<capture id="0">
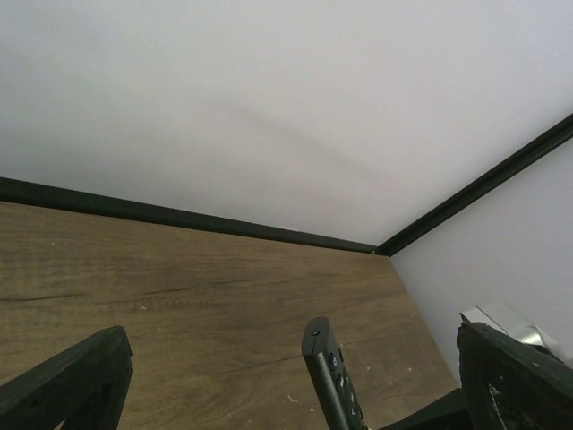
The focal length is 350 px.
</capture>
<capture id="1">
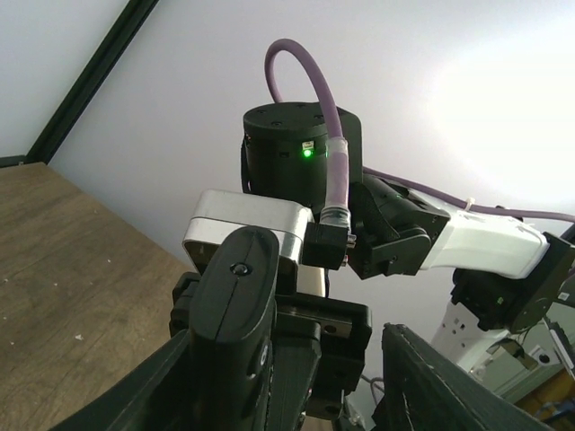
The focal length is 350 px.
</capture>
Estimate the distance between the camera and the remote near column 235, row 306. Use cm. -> approximately 7.6 cm
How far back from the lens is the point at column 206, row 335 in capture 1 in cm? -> approximately 6.8 cm
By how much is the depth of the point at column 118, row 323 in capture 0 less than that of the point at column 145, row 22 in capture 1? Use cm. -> 37.4 cm
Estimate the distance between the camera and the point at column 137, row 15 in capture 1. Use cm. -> approximately 65.1 cm
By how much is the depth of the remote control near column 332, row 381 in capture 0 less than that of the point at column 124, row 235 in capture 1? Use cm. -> 49.8 cm
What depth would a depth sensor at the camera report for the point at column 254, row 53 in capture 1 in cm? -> approximately 68.8 cm
